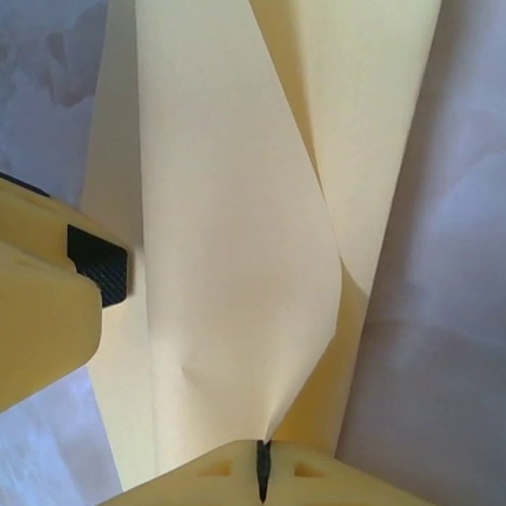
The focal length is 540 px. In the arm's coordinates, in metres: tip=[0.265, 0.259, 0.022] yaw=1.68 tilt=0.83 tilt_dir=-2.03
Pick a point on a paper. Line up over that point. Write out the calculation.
Paper: at (266, 53)
Going straight down, the gripper lands at: (309, 451)
Gap right in the picture ≈ -0.004 m
Gap up in the picture ≈ 0.073 m
Picture right, in the arm's axes = (cos(yaw), sin(yaw)) = (cos(1.68), sin(1.68)) = (-0.109, 0.994)
Picture up, in the arm's axes = (-sin(yaw), cos(yaw)) = (-0.994, -0.109)
Move = gap right × picture right + gap up × picture up = -0.004 × (-0.109, 0.994) + 0.073 × (-0.994, -0.109) = (-0.072, -0.012) m
Target = tip + move = (0.265, 0.259) + (-0.072, -0.012) = (0.193, 0.247) m
Length of the move = √((-0.072)² + (-0.012)²) = 0.073 m
Lined up before the move (within 0.02 m)? 0.073 ≥ 0.02, so no
